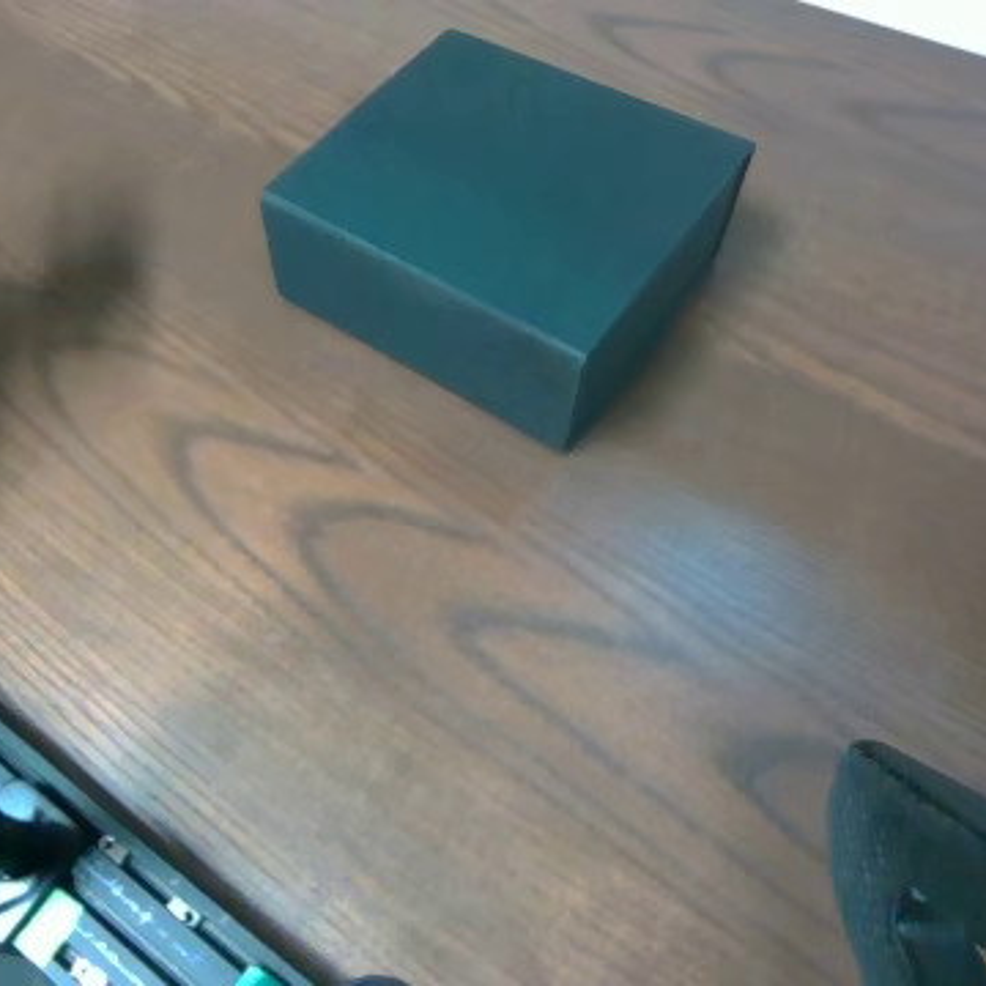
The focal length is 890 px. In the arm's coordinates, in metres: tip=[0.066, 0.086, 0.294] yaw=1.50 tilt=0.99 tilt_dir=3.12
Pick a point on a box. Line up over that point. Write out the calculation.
Box: pixel (494, 217)
Spot straight below the gripper: (442, 980)
Gap right in the picture ≈ 0.037 m
Gap up in the picture ≈ 0.336 m
Picture right, in the arm's axes = (cos(yaw), sin(yaw)) = (cos(1.50), sin(1.50)) = (0.071, 0.997)
Picture up, in the arm's axes = (-sin(yaw), cos(yaw)) = (-0.997, 0.071)
Move = gap right × picture right + gap up × picture up = 0.037 × (0.071, 0.997) + 0.336 × (-0.997, 0.071) = (-0.332, 0.061) m
New position = tip + move = (0.066, 0.086) + (-0.332, 0.061) = (-0.266, 0.147) m
Distance to move = √((-0.332)² + 0.061²) = 0.338 m
Already lined up (within 0.02 m)? 0.338 ≥ 0.02, so no
